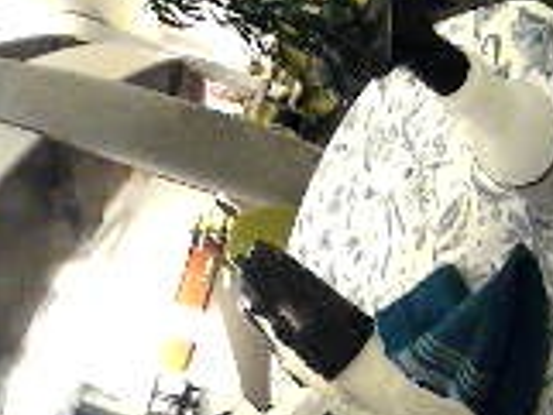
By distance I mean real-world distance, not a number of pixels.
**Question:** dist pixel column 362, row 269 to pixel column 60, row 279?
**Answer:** 2.97 metres

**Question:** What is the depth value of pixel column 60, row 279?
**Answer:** 2.13 metres

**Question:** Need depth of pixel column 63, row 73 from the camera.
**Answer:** 1.37 metres

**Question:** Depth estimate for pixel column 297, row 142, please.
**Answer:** 1.92 metres

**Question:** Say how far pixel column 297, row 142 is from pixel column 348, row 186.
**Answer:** 1.33 metres

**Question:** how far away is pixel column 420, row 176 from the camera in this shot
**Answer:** 0.44 metres

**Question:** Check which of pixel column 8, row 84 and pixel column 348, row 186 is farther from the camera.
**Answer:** pixel column 8, row 84

